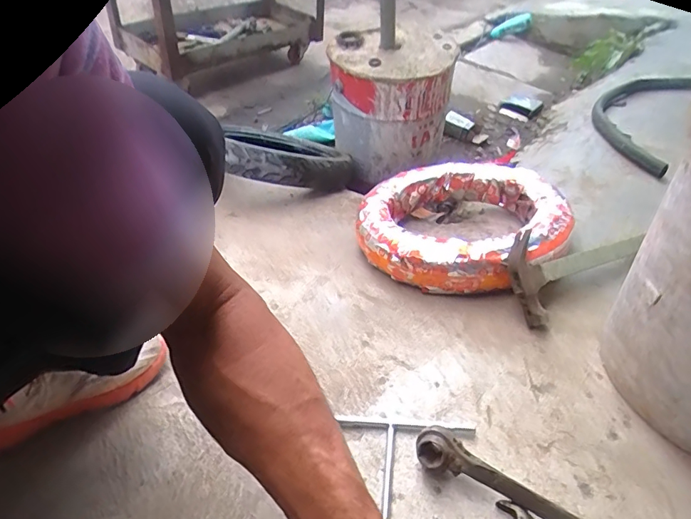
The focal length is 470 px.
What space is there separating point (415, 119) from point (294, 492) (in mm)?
923

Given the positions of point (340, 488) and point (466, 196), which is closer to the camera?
point (340, 488)

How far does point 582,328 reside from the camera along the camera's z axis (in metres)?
0.657

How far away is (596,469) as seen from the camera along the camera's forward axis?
1.650ft

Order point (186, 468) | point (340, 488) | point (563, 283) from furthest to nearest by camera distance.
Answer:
point (563, 283)
point (186, 468)
point (340, 488)

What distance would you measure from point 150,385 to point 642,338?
1.965 feet

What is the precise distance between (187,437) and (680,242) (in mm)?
572

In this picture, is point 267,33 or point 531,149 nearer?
point 531,149

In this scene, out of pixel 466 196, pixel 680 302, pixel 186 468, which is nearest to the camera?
pixel 680 302

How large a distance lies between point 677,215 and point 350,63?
78.1cm

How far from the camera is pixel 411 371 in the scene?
1.990ft

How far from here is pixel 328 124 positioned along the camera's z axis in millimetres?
1416

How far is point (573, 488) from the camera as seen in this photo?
48.8 centimetres

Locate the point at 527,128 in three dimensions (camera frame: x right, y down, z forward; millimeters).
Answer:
(664, -477, 1721)

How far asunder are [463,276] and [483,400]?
0.603 ft

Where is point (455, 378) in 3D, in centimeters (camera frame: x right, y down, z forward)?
(13.8, 14.9, 59.1)

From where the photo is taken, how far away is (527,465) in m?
0.506

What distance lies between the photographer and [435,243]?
2.297ft

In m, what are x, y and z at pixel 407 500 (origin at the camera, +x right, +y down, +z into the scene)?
(0.063, 0.246, 0.480)

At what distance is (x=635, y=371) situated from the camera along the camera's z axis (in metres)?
0.541

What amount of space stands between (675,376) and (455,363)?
23.5 centimetres

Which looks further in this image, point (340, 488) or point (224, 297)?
point (224, 297)

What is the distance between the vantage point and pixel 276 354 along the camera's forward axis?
341mm
